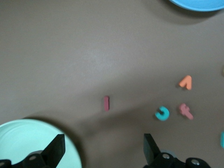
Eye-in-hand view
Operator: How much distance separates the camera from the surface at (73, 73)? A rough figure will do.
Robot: 10 in
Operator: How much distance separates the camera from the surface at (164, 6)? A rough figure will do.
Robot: 10 in
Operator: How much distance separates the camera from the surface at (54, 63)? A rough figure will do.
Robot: 10 in
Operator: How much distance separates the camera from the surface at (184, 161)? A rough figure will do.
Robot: 10 in
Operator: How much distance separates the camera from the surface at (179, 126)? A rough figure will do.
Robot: 11 in
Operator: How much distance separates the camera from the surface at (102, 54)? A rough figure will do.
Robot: 10 in
